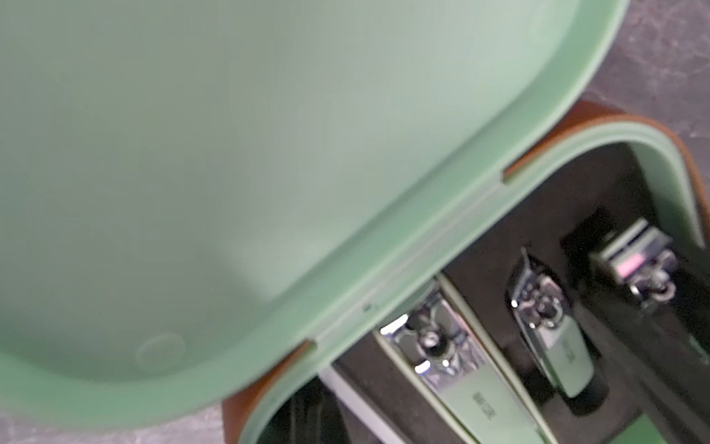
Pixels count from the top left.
Roughly how much farther back than the surface at (266, 64) is the surface at (368, 328), in cm?
Answer:
About 2.2 centimeters.
Estimate how far from the lens the surface at (624, 69) is. Give it in cm.
Answer:
About 10.7 centimeters.
Is the surface at (638, 197) out past 5 centimeters from the camera? Reply YES or NO.
Answer:
YES.
